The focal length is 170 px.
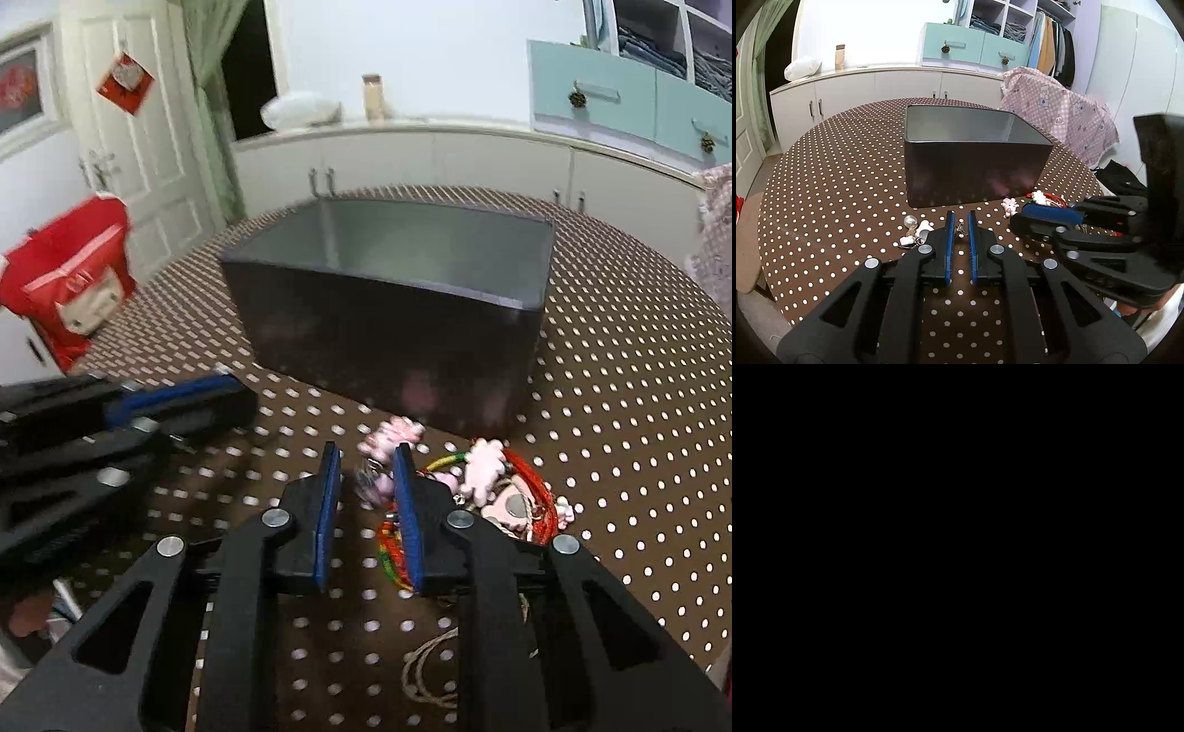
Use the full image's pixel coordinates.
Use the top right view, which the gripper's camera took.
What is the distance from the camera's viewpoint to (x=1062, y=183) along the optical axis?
223 millimetres

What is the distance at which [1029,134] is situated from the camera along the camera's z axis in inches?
7.51

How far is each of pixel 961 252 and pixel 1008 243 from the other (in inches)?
1.68

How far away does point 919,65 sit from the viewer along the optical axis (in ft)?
2.875

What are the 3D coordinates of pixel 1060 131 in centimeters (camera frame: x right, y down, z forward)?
(47.7, -19.8, 70.9)

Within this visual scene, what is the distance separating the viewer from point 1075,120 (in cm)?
73.5

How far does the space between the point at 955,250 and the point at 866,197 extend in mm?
97

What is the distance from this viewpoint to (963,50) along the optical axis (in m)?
0.865

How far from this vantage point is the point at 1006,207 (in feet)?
0.540

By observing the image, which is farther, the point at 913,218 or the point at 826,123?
the point at 826,123

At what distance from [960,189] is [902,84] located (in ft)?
2.883

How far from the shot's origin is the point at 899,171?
18.9cm

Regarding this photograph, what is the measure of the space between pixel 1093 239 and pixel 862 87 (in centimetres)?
102.6

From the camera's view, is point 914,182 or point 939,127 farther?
point 939,127

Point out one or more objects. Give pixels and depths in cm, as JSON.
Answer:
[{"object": "dotted worktop", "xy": [834, 196], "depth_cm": 13.9}, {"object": "dark box", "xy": [974, 173], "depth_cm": 14.5}, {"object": "small metal charm", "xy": [960, 227], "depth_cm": 13.9}]

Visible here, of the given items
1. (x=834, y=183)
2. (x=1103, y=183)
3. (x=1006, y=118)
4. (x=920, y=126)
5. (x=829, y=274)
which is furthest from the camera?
(x=1103, y=183)

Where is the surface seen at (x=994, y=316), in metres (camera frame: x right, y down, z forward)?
(0.023, 0.096, 0.085)

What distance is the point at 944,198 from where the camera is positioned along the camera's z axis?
0.154 m
